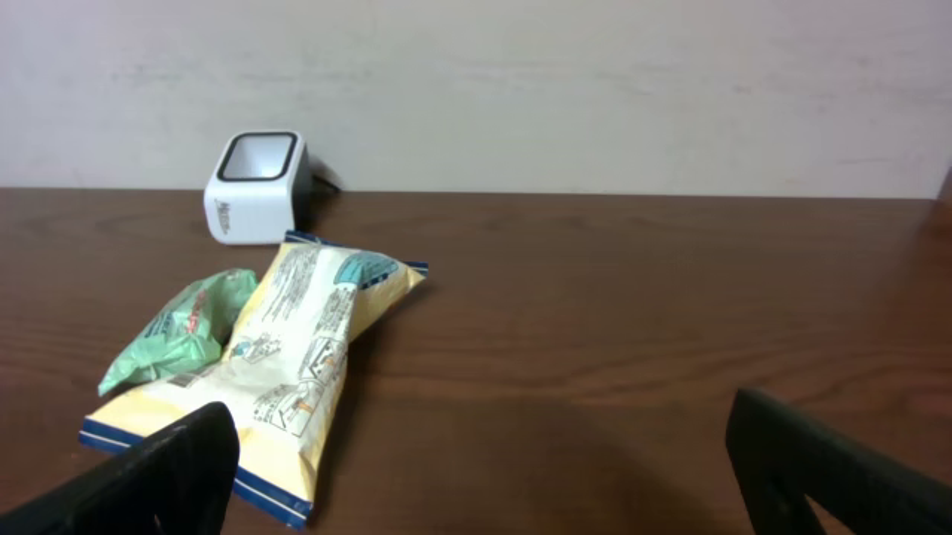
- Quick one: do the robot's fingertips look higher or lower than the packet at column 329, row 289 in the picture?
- lower
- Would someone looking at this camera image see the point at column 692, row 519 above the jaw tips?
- no
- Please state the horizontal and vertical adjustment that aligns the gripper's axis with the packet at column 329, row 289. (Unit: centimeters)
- 9.8 cm to the left, then 7.9 cm down
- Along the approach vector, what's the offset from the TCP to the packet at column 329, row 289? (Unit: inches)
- 8.6 in
